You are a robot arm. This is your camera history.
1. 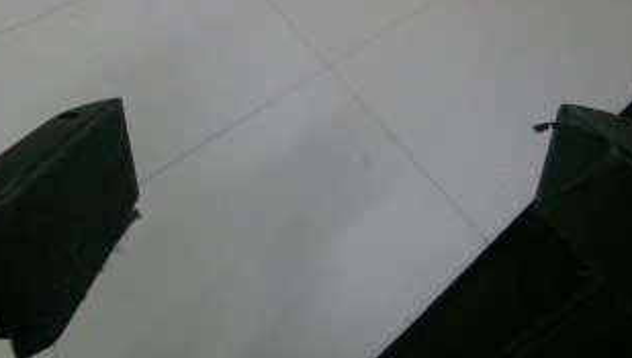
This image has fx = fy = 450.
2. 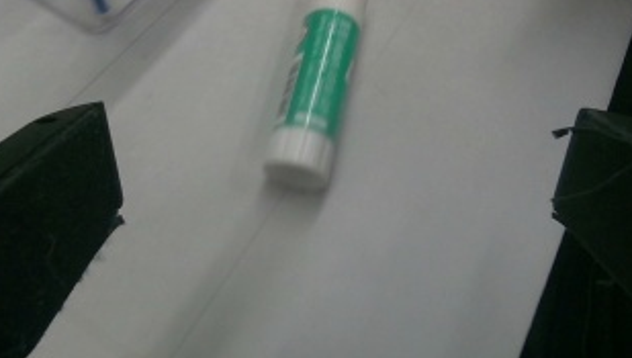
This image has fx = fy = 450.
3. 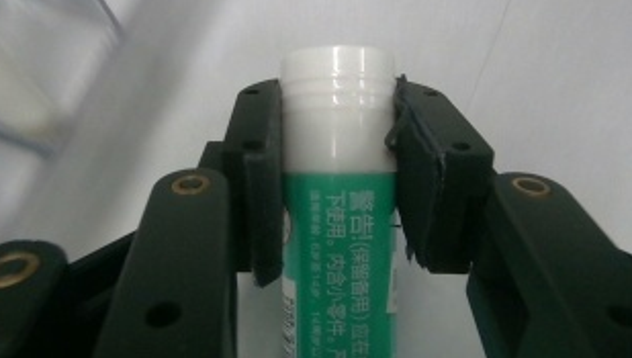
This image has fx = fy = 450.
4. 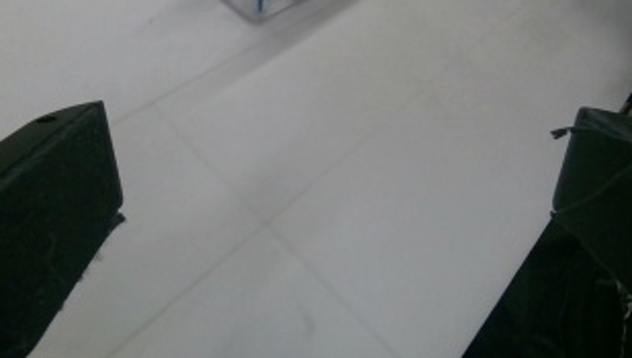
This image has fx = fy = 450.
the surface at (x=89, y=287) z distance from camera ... 184 mm
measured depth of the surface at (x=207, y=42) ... 269 mm
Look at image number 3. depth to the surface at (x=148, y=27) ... 126 mm
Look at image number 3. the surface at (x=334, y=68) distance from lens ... 91 mm
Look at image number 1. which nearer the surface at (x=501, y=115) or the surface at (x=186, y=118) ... The surface at (x=186, y=118)
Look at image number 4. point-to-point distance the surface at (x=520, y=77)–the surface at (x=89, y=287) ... 304 mm
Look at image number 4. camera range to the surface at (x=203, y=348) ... 184 mm
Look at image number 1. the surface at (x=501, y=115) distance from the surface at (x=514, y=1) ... 80 mm
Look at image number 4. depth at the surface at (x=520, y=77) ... 321 mm
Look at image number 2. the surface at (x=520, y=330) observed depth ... 174 mm
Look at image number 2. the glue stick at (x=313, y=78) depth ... 171 mm
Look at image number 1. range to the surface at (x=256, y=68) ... 201 mm
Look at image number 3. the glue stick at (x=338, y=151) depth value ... 87 mm
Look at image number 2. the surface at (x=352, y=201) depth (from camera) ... 181 mm
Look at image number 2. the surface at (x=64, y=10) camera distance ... 188 mm
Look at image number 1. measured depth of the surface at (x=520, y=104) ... 222 mm
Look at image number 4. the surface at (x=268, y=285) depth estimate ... 203 mm
